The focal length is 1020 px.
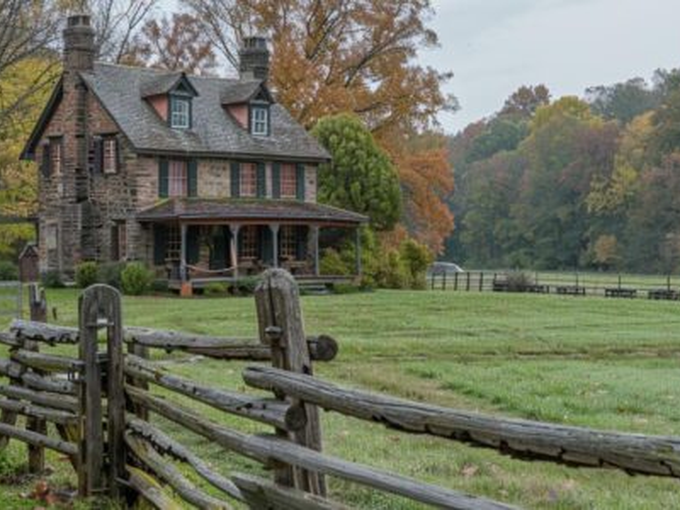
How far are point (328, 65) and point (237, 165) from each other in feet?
42.7

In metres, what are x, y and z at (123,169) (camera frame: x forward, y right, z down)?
(36.88, -7.66, -3.05)

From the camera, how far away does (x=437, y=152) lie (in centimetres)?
4974

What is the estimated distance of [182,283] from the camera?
34449 millimetres

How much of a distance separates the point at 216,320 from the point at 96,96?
16063mm

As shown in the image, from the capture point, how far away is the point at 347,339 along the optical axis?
2009cm

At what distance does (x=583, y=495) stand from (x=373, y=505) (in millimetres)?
1626

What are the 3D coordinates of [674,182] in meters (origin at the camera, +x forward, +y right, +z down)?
(66.71, 22.37, -4.85)

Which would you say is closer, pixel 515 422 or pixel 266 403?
pixel 515 422

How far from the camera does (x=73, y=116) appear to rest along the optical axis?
38236 millimetres

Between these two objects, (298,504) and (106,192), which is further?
(106,192)

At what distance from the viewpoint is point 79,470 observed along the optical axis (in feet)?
24.3

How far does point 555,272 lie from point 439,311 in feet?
154

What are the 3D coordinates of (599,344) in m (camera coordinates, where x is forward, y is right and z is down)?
(20.03, 5.18, 1.79)

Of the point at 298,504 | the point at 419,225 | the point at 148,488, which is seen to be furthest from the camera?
the point at 419,225

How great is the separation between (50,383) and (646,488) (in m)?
4.72

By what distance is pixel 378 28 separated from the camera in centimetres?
4886

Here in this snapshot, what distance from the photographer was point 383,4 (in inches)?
1926

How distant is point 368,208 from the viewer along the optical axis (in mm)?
42953

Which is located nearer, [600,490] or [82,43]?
[600,490]

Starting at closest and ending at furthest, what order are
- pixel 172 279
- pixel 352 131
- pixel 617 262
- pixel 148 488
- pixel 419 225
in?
pixel 148 488 < pixel 172 279 < pixel 352 131 < pixel 419 225 < pixel 617 262

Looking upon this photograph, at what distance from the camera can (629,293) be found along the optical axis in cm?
4073

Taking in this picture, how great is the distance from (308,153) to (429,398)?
90.3 ft
